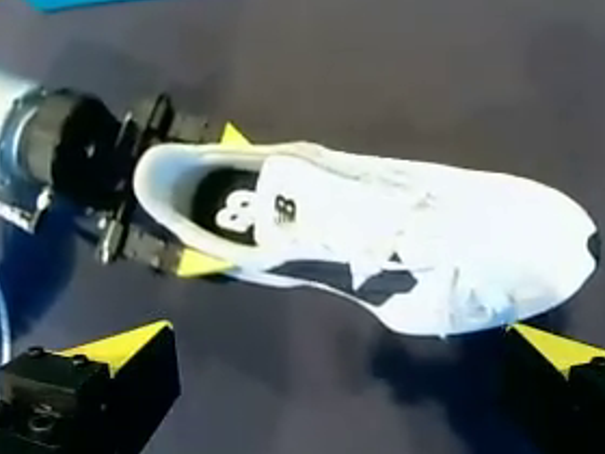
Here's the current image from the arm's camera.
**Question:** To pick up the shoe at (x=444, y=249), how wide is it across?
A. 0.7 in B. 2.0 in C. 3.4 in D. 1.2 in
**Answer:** C

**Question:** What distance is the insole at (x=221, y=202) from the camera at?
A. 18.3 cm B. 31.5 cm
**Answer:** B

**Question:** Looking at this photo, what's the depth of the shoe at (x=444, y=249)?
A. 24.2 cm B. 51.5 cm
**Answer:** A

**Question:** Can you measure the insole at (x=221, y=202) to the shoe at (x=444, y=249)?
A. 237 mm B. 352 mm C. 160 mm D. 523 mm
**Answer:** C

